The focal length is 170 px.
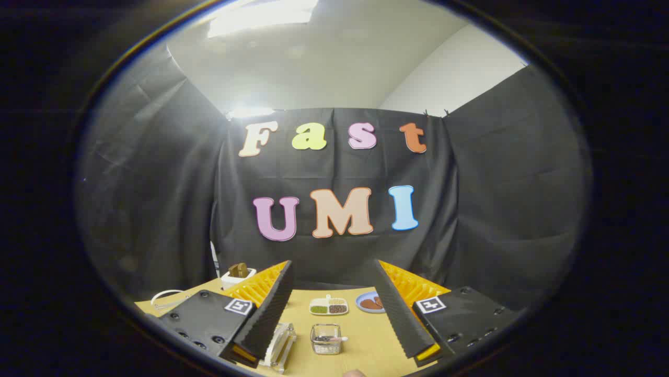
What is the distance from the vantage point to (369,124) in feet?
3.677

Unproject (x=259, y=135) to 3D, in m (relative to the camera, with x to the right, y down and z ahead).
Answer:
(-0.563, -0.495, 1.084)

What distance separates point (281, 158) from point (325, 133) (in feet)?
1.154

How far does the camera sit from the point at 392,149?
3.508 ft

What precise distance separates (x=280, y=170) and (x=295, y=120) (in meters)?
0.471

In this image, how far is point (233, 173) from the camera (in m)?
1.003

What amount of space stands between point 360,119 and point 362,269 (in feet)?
3.747

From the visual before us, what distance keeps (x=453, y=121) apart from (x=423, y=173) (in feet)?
2.014

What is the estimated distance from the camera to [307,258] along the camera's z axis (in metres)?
0.889

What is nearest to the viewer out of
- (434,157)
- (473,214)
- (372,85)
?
(473,214)

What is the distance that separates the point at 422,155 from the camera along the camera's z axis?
41.86 inches

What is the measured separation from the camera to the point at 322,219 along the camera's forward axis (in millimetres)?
941

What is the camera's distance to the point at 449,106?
1001 mm

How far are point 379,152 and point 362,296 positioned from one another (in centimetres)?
95.4

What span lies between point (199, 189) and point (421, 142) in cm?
158.0

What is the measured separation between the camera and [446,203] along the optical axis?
0.945 m

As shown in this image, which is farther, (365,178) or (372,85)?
(372,85)

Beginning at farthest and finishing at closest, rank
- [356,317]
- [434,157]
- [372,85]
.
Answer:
1. [372,85]
2. [434,157]
3. [356,317]

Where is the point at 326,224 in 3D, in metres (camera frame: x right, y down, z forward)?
(-0.056, 0.190, 0.933)

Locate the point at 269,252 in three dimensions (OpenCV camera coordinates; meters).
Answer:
(-0.395, 0.387, 0.893)

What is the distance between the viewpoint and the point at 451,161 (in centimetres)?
101.5

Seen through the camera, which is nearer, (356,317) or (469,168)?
(356,317)

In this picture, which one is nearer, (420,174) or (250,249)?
(250,249)
